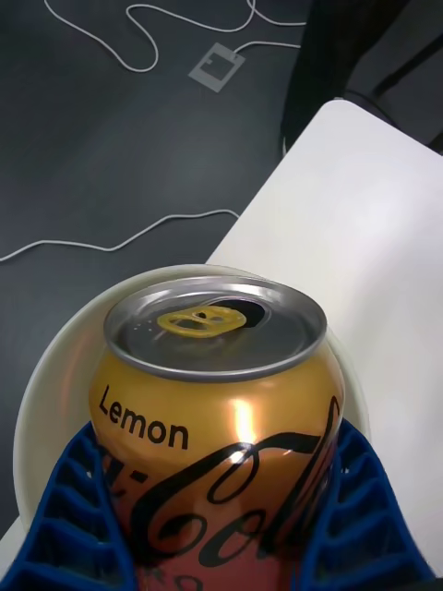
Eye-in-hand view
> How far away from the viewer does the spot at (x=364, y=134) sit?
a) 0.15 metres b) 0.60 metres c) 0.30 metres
b
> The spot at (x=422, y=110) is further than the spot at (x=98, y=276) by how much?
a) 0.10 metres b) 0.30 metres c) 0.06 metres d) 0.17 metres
b
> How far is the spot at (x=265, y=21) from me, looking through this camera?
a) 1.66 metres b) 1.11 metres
a
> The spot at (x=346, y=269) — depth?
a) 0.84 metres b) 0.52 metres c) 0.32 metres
b
